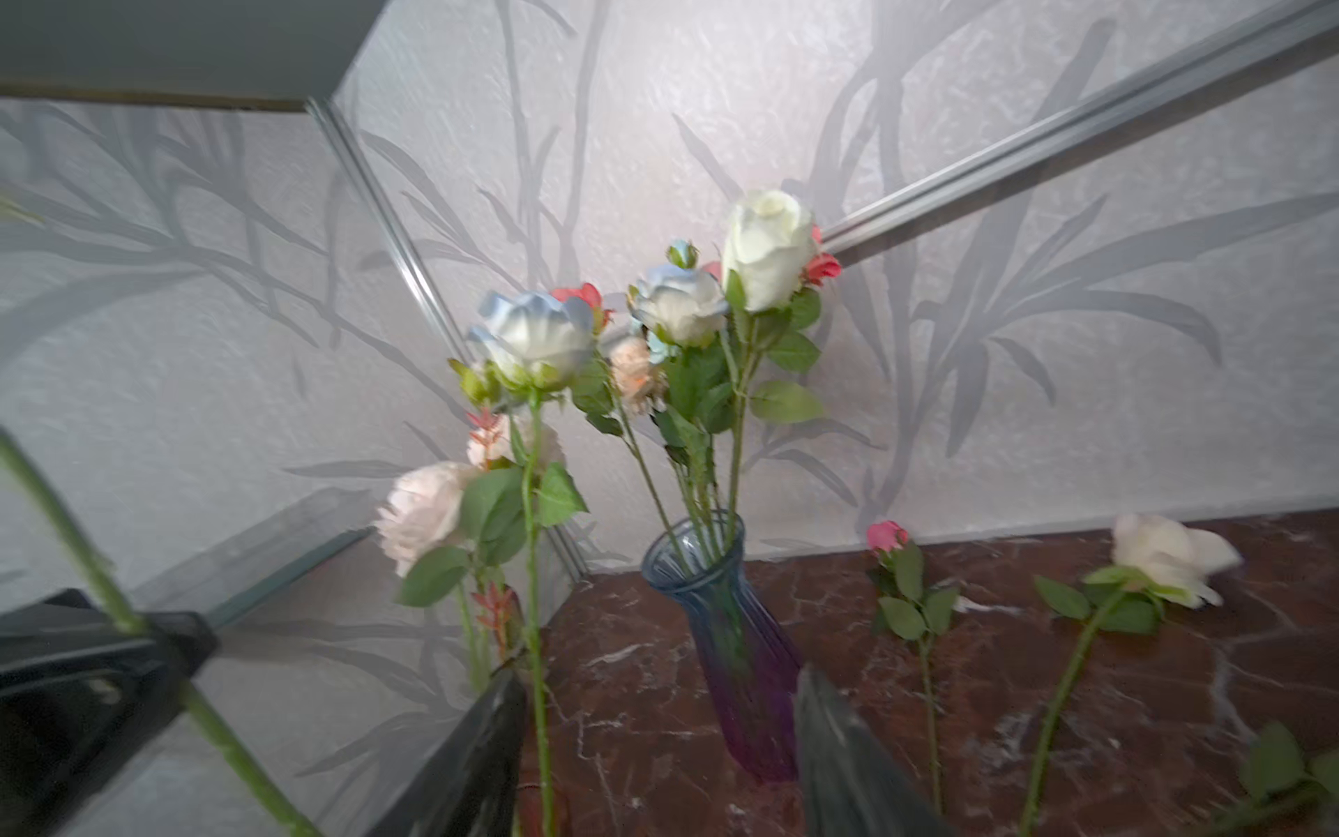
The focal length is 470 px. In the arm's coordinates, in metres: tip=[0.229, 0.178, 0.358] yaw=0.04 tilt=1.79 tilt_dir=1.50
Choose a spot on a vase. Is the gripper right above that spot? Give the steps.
Vase: pixel (750, 660)
Going straight down, the gripper lands: below the image
Gap right in the image ≈ -0.015 m
Gap up in the image ≈ 0.279 m
Image right, in the arm's axes = (cos(yaw), sin(yaw)) = (cos(0.04), sin(0.04)) = (0.999, 0.040)
Image up, in the arm's axes = (-sin(yaw), cos(yaw)) = (-0.040, 0.999)
Move = gap right × image right + gap up × image up = -0.015 × (0.999, 0.040) + 0.279 × (-0.040, 0.999) = (-0.026, 0.278) m
Target = tip + move = (0.229, 0.178) + (-0.026, 0.278) = (0.203, 0.456) m
Length of the move = √((-0.026)² + 0.278²) = 0.279 m
Lined up (within 0.02 m)? 0.279 ≥ 0.02, so no
